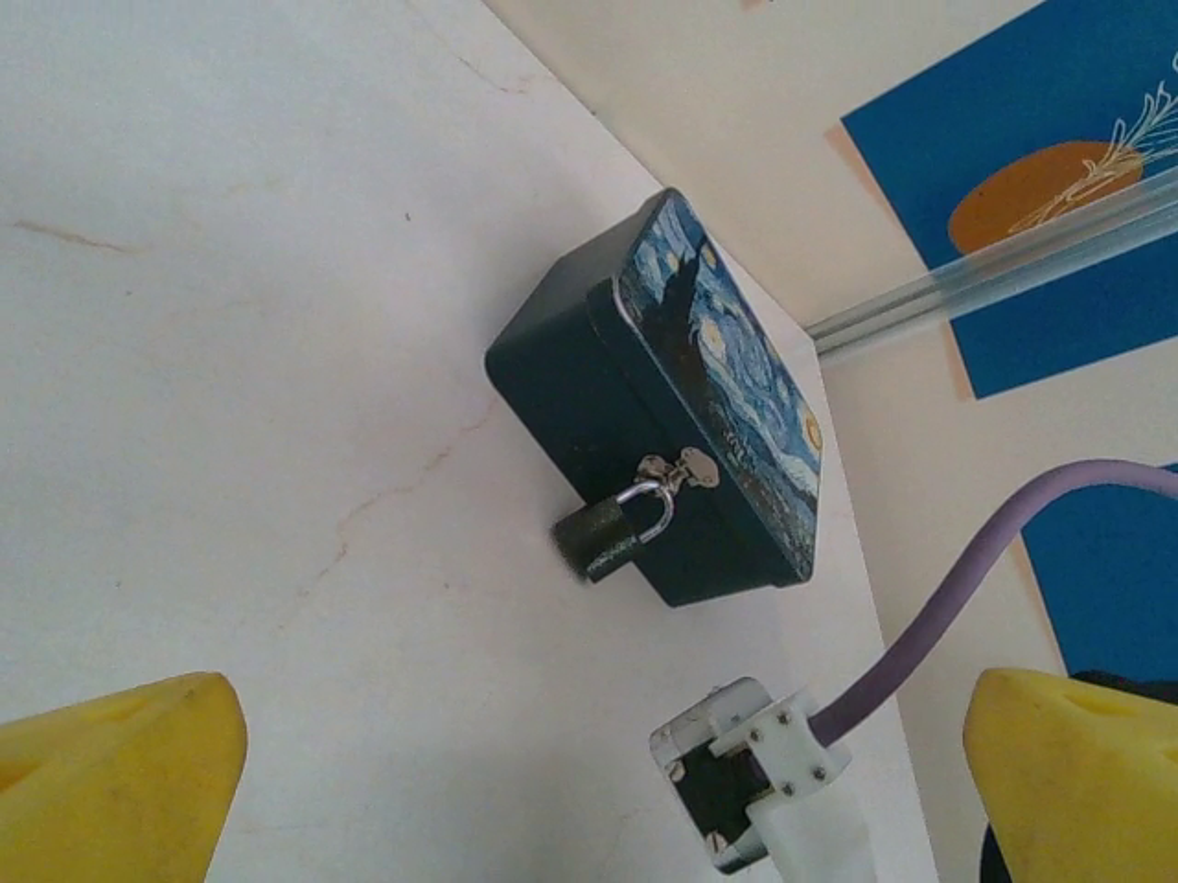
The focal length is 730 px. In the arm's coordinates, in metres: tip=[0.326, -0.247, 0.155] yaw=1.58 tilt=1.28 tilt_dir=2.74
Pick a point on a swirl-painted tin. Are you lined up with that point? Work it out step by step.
Swirl-painted tin: at (685, 390)
Where the gripper would land if lowered vertically: (115, 801)
Error right in the image ~ 0.130 m
Error up in the image ~ 0.161 m
Image right, in the arm's axes = (cos(yaw), sin(yaw)) = (cos(1.58), sin(1.58)) = (-0.009, 1.000)
Image up, in the arm's axes = (-sin(yaw), cos(yaw)) = (-1.000, -0.009)
Move = error right * image right + error up * image up = 0.130 * (-0.009, 1.000) + 0.161 * (-1.000, -0.009) = (-0.162, 0.129) m
New position = tip + move = (0.326, -0.247) + (-0.162, 0.129) = (0.164, -0.118) m
Length of the move = sqrt((-0.162)**2 + 0.129**2) = 0.207 m
Lined up (within 0.02 m)? 0.207 >= 0.02, so no
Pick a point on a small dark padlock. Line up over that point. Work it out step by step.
Small dark padlock: at (608, 534)
Where the gripper would land if lowered vertically: (115, 801)
Error right in the image ~ 0.150 m
Error up in the image ~ 0.120 m
Image right, in the arm's axes = (cos(yaw), sin(yaw)) = (cos(1.58), sin(1.58)) = (-0.009, 1.000)
Image up, in the arm's axes = (-sin(yaw), cos(yaw)) = (-1.000, -0.009)
Move = error right * image right + error up * image up = 0.150 * (-0.009, 1.000) + 0.120 * (-1.000, -0.009) = (-0.121, 0.149) m
New position = tip + move = (0.326, -0.247) + (-0.121, 0.149) = (0.205, -0.098) m
Length of the move = sqrt((-0.121)**2 + 0.149**2) = 0.192 m
Already lined up (within 0.02 m)? 0.192 >= 0.02, so no
